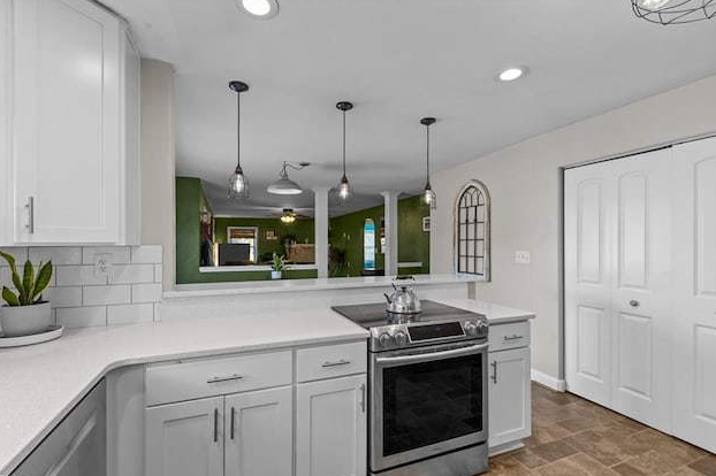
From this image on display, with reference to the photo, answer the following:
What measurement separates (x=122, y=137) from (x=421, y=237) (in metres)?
6.11

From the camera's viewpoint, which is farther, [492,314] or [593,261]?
[593,261]

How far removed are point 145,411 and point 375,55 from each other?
2035 millimetres

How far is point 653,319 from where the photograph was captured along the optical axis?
8.32 feet

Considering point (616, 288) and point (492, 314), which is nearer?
point (492, 314)

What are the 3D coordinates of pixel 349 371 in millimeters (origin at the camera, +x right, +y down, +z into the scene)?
(-42, 656, 1723)

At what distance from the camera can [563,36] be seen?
179 centimetres

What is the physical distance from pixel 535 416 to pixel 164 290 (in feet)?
9.09

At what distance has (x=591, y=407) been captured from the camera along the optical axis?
2859mm

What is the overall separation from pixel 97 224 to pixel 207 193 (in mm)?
5748

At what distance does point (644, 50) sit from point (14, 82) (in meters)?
2.92

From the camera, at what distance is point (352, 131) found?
11.0ft

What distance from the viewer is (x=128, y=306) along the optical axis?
1916 mm

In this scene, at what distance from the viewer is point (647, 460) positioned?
2158 millimetres

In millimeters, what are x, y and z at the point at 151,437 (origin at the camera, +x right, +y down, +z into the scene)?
(-830, 803, 1406)

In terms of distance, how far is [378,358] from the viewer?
1.74 meters

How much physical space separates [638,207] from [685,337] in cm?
93

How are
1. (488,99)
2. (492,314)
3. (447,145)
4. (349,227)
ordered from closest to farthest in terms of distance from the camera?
(492,314) < (488,99) < (447,145) < (349,227)

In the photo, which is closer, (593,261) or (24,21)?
(24,21)

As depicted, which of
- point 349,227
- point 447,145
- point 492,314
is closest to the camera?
point 492,314

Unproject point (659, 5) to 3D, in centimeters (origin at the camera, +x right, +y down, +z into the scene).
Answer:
(92, -71, 110)

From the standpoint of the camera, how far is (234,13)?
1.60m

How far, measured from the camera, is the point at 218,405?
1494 mm
